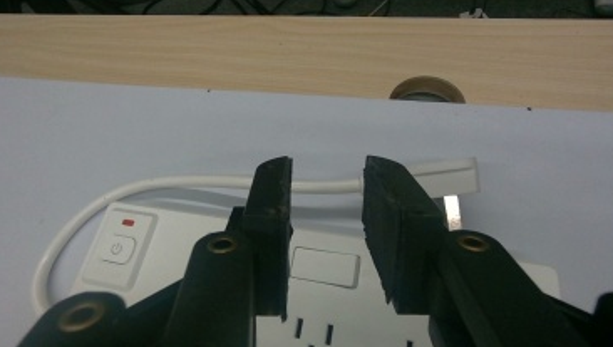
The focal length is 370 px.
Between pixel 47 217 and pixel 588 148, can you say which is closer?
pixel 588 148

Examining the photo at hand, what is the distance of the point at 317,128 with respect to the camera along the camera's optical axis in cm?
22.4

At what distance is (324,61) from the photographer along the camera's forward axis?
0.906ft

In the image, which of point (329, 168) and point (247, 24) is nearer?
point (329, 168)

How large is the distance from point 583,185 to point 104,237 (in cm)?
24.1

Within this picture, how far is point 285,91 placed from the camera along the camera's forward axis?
269 mm

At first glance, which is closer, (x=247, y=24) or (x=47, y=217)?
(x=47, y=217)

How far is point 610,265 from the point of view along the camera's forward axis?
0.17 metres

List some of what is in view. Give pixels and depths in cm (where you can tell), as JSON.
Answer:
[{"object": "flat white plug", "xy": [454, 175], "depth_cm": 16.0}, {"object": "round grommet", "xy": [427, 91], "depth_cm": 24.9}, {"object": "white cable", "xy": [193, 185]}, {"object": "strip", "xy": [327, 269], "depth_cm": 15.9}]

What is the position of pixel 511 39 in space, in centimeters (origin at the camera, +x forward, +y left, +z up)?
(25.7, -14.5, 9.5)

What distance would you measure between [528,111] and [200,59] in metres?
0.24

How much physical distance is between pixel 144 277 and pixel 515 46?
274 millimetres

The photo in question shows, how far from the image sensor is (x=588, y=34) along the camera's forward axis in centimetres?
24.9

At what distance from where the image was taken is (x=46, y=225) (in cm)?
22.3

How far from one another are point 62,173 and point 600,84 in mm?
354

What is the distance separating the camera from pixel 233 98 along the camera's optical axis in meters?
0.24

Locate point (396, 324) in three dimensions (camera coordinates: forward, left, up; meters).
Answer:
(0.146, -0.035, -0.060)

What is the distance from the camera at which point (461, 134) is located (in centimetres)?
20.5
